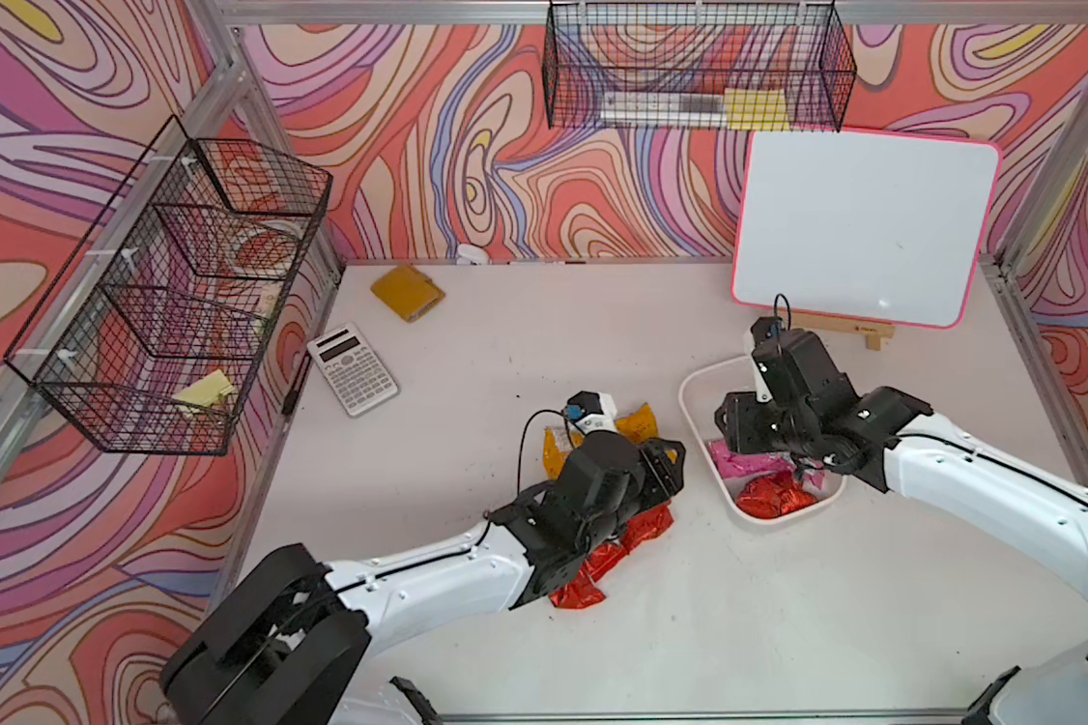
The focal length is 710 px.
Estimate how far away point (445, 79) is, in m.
1.010
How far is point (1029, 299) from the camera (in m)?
1.217
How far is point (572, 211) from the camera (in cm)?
118.8
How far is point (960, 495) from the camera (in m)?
0.534
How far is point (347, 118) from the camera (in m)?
1.052
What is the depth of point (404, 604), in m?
0.489
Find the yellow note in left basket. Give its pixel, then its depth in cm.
(212, 390), 72.5 cm
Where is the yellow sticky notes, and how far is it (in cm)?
(750, 108), 83.6 cm
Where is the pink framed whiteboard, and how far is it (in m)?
(864, 227), 1.027 m
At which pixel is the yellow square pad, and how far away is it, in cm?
(411, 293), 118.0 cm
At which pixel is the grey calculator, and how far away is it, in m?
(350, 366), 1.069 m
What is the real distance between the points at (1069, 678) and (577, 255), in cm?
93.1
